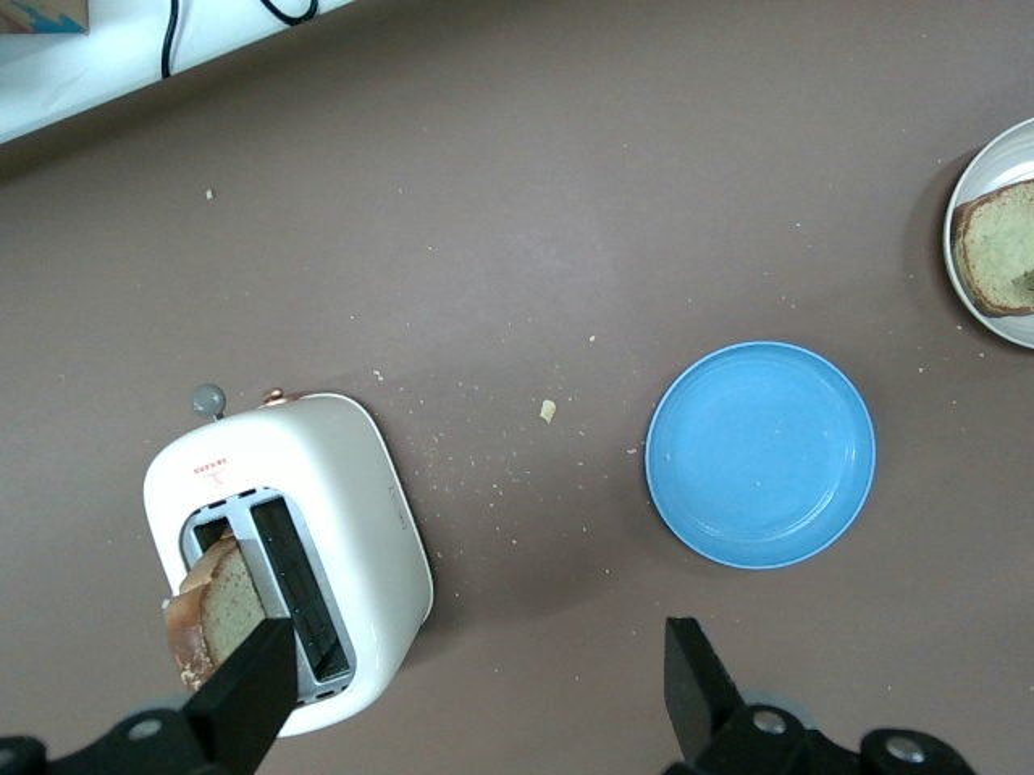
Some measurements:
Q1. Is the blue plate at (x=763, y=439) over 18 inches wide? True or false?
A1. false

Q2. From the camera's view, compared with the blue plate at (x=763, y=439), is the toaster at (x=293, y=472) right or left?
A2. left

